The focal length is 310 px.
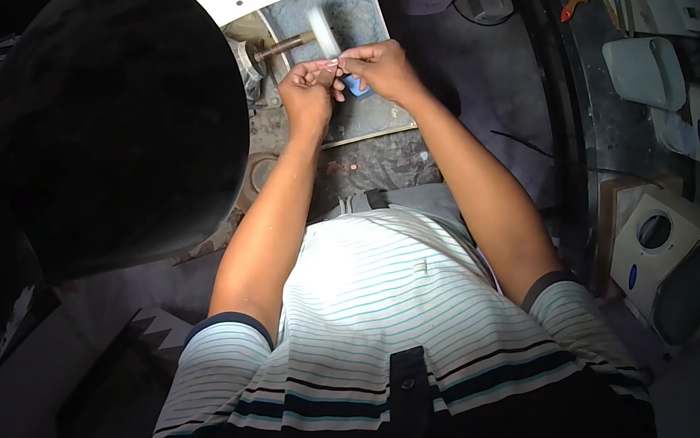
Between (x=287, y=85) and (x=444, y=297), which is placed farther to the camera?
(x=287, y=85)

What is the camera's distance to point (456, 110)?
3.947 feet

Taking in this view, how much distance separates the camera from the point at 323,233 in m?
0.40

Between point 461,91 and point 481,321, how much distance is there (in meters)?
1.20

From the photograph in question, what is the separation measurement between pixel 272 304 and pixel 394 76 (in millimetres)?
329

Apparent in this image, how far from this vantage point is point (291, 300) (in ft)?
1.04

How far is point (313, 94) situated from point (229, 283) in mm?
274

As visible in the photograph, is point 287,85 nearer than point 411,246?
No

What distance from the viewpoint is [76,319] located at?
5.651ft

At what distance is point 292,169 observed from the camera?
1.325ft

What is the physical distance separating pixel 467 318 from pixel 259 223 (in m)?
0.26

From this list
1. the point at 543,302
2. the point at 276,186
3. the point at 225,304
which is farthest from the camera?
the point at 276,186

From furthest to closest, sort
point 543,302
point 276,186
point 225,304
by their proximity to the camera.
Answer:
point 276,186 → point 225,304 → point 543,302

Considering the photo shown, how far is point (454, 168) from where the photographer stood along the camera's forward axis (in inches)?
15.01

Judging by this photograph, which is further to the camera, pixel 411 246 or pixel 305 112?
pixel 305 112

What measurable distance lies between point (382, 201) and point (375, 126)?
0.16 m

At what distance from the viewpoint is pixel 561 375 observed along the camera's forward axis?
173mm

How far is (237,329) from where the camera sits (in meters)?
0.29

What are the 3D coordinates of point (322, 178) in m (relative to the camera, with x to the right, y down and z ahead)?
(-0.053, -0.082, 0.616)

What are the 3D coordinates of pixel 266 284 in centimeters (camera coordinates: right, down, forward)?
(-10.1, 7.9, 35.9)

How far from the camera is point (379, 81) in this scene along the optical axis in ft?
1.26

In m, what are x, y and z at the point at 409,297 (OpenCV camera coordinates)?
(0.059, 0.076, 0.291)

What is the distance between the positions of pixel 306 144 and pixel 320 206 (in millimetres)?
246
